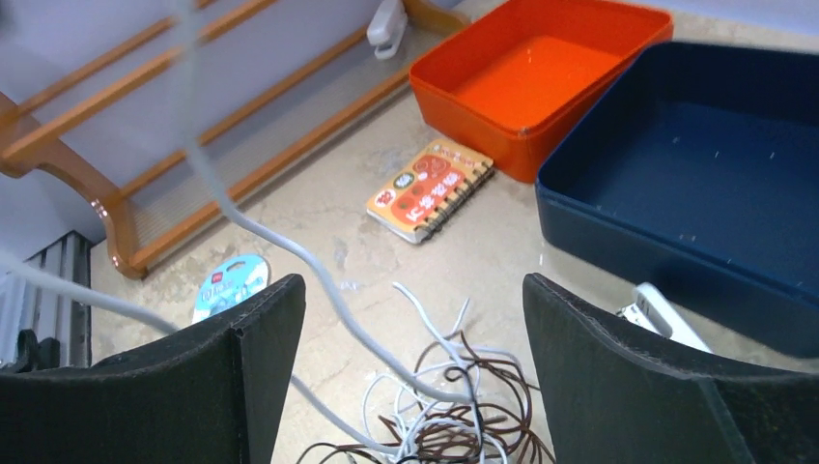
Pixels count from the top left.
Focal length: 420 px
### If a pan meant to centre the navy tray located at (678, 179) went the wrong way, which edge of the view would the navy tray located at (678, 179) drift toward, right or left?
right

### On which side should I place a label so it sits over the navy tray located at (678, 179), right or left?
right

